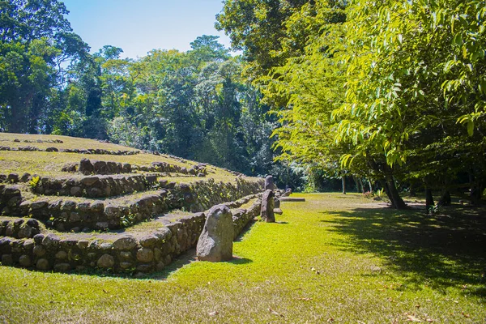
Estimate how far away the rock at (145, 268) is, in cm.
701.2
